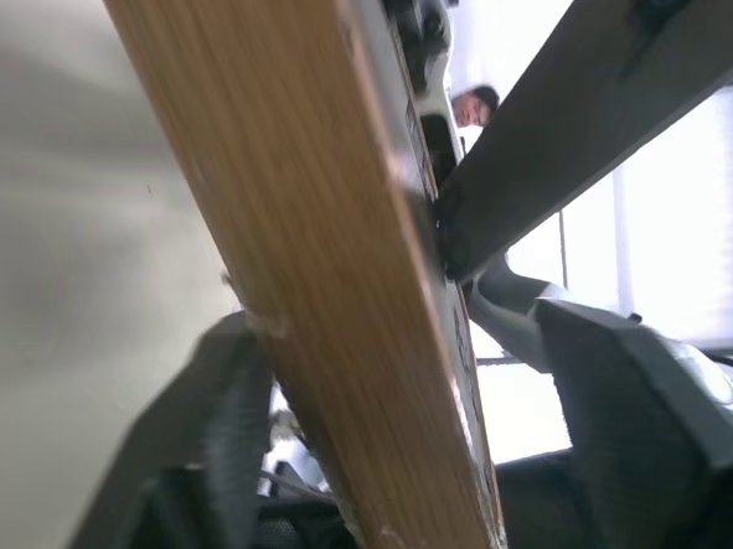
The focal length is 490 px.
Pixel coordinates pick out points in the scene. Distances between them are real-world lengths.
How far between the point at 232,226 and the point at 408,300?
26 millimetres

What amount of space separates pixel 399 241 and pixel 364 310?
0.011m

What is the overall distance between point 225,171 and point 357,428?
0.140ft

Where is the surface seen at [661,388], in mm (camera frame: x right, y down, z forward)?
(40, 15, 66)

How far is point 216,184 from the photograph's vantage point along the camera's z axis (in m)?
0.064

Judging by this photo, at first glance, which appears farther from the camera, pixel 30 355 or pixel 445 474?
pixel 30 355

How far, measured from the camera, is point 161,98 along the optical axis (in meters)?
0.061

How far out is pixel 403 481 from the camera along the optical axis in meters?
0.079

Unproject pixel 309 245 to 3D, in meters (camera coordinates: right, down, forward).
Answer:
(-0.008, -0.004, 0.065)

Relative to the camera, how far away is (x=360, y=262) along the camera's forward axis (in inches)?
2.57

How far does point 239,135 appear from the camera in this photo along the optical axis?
6.1cm

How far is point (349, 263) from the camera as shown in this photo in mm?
65

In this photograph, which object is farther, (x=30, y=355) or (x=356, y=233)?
(x=30, y=355)

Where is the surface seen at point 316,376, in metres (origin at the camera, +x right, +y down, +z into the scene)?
(-0.007, 0.015, 0.072)

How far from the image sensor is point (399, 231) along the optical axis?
0.064 m

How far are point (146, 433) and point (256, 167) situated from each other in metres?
0.038

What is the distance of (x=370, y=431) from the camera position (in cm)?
7.5

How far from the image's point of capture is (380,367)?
71 millimetres

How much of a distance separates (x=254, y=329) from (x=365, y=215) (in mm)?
24
